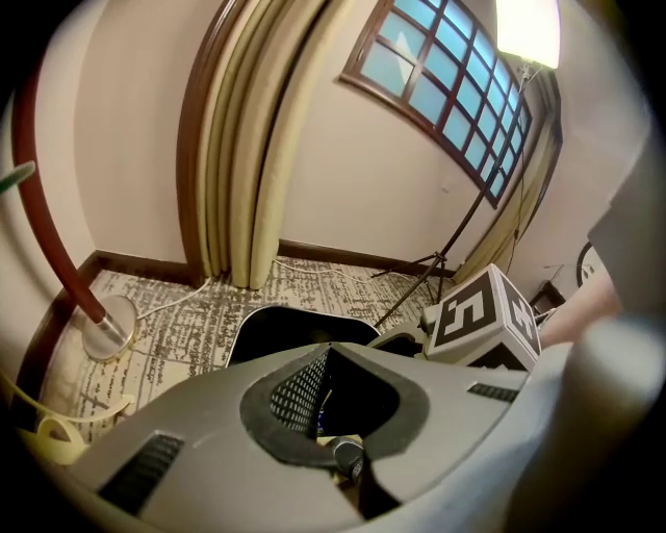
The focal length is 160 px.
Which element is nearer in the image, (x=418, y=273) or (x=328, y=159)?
(x=328, y=159)

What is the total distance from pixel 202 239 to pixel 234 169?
0.957 ft

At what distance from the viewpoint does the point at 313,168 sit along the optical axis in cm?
64.7

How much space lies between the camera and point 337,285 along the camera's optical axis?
0.871 meters

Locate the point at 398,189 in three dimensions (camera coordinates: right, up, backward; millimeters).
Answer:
(398, 427, -802)

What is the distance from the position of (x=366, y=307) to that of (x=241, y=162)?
32.19 inches

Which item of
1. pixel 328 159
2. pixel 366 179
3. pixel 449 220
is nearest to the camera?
pixel 328 159

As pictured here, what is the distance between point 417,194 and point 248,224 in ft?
3.100

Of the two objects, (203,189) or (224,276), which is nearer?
(203,189)

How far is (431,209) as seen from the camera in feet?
3.077

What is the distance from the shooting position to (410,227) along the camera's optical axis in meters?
1.000

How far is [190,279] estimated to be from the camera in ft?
1.702

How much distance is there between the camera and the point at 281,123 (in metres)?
0.310

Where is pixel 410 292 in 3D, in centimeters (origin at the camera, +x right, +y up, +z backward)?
(35.7, -11.9, -62.9)

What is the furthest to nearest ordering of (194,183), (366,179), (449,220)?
(449,220) → (366,179) → (194,183)

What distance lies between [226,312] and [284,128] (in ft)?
2.100

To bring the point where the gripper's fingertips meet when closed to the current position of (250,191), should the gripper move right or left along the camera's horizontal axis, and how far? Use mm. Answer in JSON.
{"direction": "left", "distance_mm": 237}

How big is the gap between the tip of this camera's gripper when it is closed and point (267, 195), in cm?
44.5

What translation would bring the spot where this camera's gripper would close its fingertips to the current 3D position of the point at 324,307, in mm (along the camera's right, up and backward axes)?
(-28, -150, -610)

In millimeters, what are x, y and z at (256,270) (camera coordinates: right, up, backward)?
(-282, -22, -583)

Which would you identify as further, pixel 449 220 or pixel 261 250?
pixel 449 220

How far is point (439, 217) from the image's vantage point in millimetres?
995

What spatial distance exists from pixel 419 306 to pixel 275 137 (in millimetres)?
1165

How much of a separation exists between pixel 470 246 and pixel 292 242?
1.806 meters

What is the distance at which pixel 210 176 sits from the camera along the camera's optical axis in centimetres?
38.3

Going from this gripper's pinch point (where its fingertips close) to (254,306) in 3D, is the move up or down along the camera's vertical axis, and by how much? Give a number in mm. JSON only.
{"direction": "down", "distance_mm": 119}

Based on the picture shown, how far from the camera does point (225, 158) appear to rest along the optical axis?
14.76 inches
